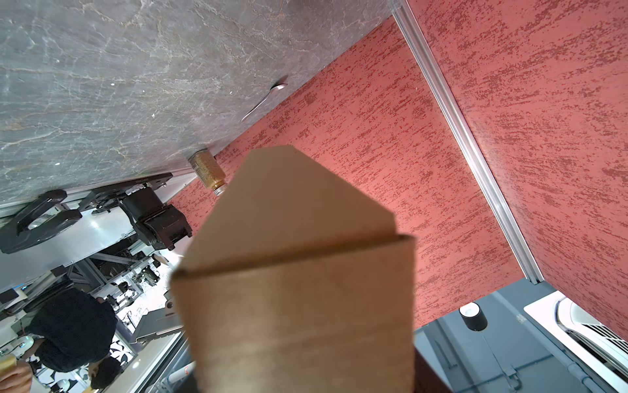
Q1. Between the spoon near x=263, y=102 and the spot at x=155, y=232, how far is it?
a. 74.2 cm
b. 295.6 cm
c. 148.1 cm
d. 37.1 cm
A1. d.

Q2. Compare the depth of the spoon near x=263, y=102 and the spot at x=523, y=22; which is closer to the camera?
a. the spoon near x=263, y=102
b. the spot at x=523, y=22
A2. b.

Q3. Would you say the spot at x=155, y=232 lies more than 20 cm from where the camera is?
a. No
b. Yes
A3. b.

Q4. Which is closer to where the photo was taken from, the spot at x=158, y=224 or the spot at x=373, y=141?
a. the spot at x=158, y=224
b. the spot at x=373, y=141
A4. a.

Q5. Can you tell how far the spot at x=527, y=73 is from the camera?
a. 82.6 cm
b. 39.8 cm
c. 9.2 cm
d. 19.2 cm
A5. b.

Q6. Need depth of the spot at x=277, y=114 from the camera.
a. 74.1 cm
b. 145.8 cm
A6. a.

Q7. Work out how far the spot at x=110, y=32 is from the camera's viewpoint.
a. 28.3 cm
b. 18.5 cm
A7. b.

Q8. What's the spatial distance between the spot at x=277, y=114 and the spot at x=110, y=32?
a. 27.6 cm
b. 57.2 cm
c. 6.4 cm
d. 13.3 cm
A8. b.

